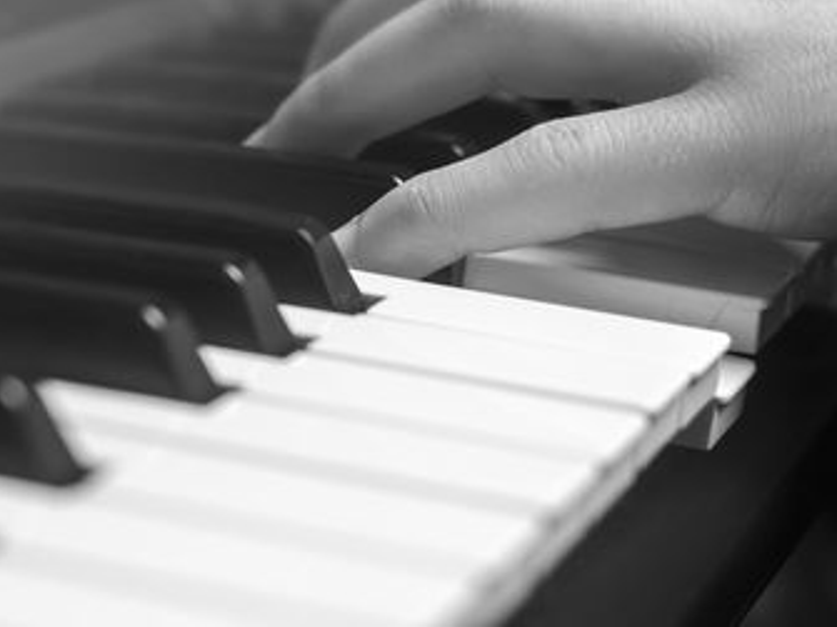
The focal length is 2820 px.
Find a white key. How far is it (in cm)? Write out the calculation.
Pixel: (346, 448)
Edge pixels: (51, 403), (585, 488)
Apparent size = √((585 - 51)² + (488 - 403)²) = 541 px
Actual size ≈ 4.9 cm
Distance from the camera = focal length · actual size / apparent size = 2820 · 4.9 / 541 = 25.5 cm
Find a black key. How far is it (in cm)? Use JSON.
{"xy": [33, 253], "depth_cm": 29.9}
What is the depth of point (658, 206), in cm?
31.3
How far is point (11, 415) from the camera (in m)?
0.25
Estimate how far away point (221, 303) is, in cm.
28.5
